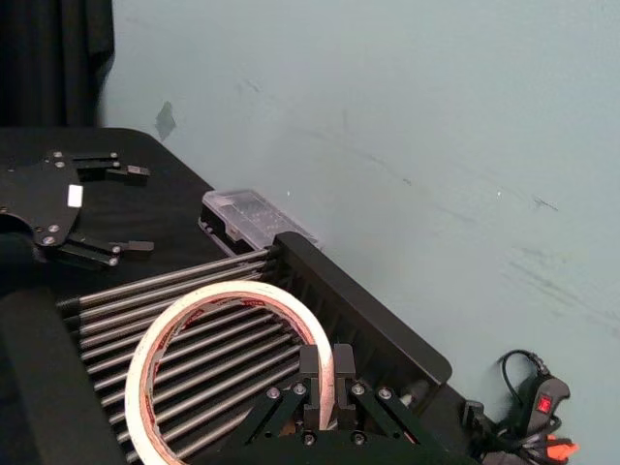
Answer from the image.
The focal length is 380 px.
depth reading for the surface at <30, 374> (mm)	212
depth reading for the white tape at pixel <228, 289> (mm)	188
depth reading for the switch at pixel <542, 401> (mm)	321
